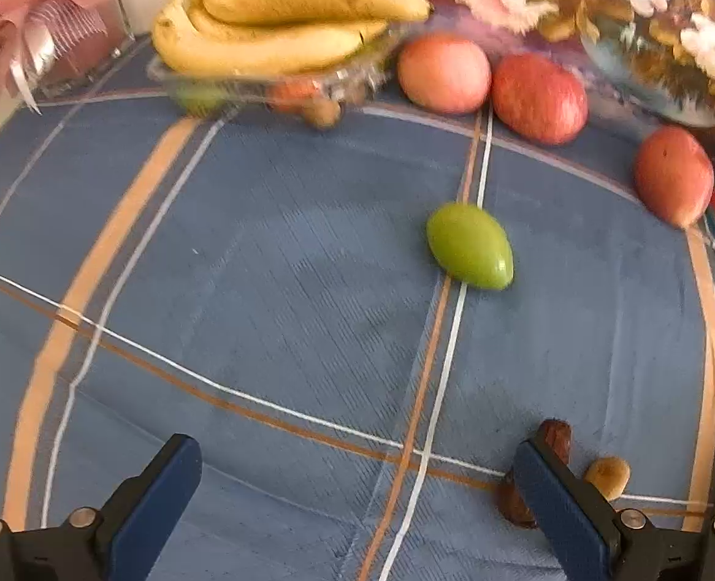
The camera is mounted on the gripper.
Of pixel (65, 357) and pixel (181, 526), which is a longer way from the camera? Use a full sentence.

From the camera's viewpoint, the farther of pixel (65, 357) and pixel (181, 526) is pixel (65, 357).

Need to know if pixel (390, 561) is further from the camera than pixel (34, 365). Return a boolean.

False

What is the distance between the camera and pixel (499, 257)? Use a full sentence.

The distance from the camera to pixel (499, 257) is 18.7 centimeters.

